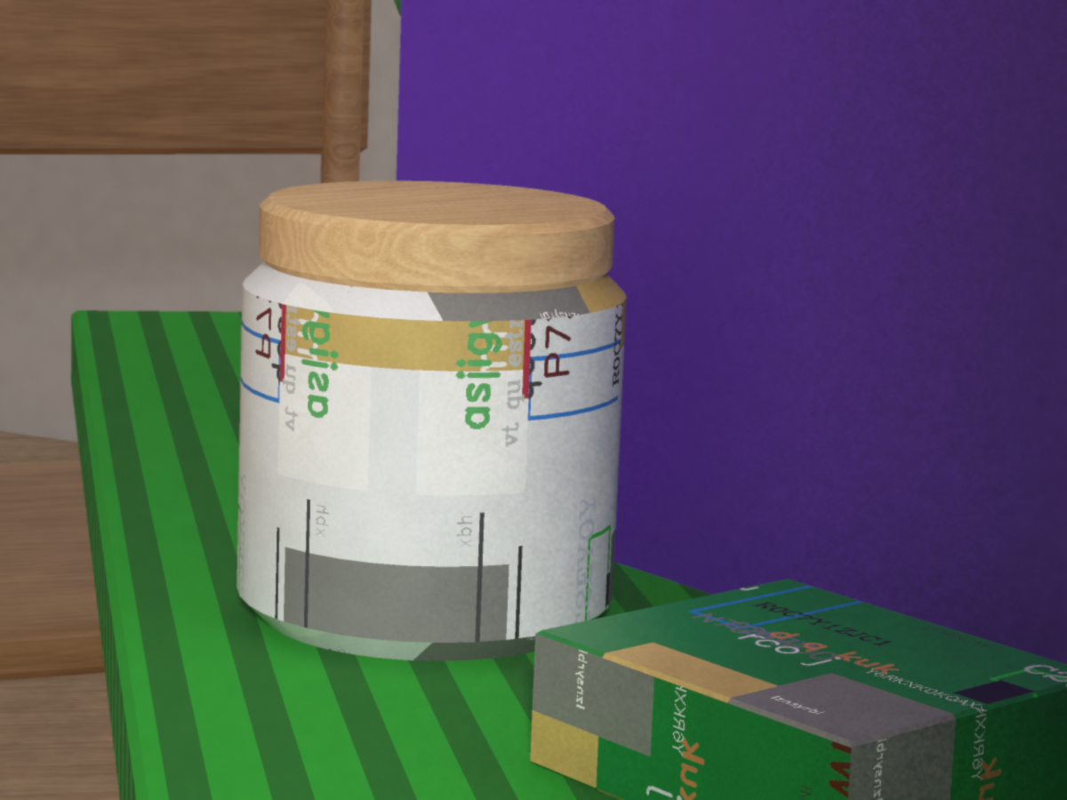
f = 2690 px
Estimate the distance between the camera and pixel <337, 517>. Use a full sentence.
Answer:
The distance between the camera and pixel <337, 517> comes out to 586 mm.
Estimate the distance between the camera and the jar at pixel <429, 417>. Use a full sentence.
Answer:
The distance between the camera and the jar at pixel <429, 417> comes out to 577 mm.
Estimate the distance between the camera and pixel <631, 587>. Use a full sentence.
Answer:
The distance between the camera and pixel <631, 587> comes out to 662 mm.
